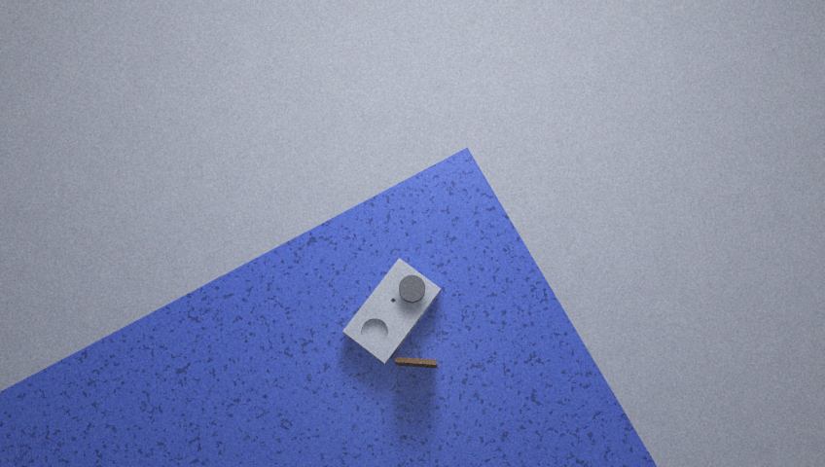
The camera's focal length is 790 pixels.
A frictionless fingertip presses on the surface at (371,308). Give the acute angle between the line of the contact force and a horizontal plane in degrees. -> 90
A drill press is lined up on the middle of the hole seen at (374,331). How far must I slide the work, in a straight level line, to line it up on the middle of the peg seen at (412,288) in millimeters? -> 75
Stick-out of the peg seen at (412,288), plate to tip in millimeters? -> 14
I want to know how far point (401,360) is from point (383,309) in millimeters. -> 72
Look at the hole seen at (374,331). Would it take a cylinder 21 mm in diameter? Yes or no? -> yes
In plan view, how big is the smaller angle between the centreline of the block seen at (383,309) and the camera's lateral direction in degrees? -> 53
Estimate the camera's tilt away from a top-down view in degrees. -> 13
